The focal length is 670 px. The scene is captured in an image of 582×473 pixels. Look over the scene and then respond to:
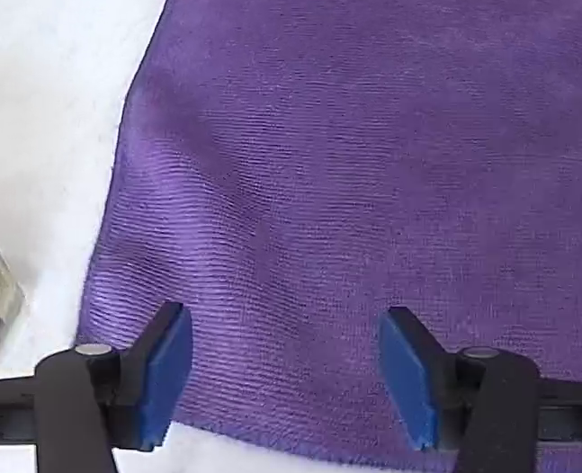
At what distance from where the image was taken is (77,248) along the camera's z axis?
0.236 meters

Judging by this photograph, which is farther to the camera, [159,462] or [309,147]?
[309,147]

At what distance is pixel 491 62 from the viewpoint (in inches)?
10.01

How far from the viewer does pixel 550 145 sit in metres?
0.229

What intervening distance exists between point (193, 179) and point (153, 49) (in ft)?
0.259

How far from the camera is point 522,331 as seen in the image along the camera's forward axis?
196 millimetres

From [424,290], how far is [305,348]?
0.041m

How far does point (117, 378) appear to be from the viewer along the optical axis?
0.339ft

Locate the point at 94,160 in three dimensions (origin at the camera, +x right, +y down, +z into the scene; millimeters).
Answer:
(-78, -29, 257)

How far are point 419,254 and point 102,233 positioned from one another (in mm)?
112

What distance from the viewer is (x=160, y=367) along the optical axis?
111mm

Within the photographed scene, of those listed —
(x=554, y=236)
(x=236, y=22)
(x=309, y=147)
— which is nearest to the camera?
(x=554, y=236)

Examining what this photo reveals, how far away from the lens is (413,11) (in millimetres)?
277

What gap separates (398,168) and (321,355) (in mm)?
74

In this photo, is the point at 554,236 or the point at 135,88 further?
the point at 135,88

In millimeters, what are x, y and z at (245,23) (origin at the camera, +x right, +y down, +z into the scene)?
(-20, -94, 286)

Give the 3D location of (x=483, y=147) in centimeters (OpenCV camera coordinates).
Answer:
(6.9, -3.1, 23.3)

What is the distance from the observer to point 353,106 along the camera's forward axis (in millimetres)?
252

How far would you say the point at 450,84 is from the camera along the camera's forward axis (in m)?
0.251

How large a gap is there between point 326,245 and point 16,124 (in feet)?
0.495

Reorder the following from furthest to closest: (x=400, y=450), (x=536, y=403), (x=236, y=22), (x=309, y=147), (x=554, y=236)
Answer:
(x=236, y=22)
(x=309, y=147)
(x=554, y=236)
(x=400, y=450)
(x=536, y=403)

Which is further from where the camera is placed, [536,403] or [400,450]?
[400,450]

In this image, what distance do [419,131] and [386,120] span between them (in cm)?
1.4
